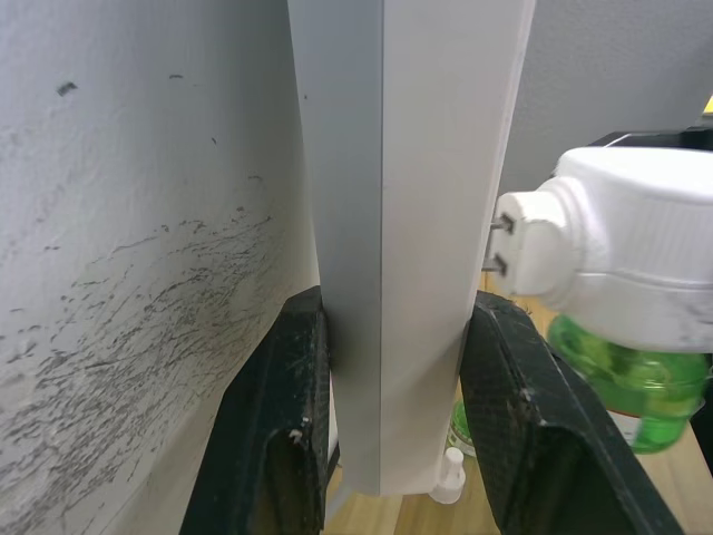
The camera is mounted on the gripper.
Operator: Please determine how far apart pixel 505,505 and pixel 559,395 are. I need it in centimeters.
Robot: 2.0 cm
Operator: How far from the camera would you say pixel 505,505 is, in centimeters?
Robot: 6.7 cm
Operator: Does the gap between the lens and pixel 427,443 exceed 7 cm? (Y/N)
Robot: Y
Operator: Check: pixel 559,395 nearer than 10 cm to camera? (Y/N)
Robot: Y
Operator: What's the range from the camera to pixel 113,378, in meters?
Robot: 0.076 m
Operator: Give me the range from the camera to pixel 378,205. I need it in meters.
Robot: 0.066 m
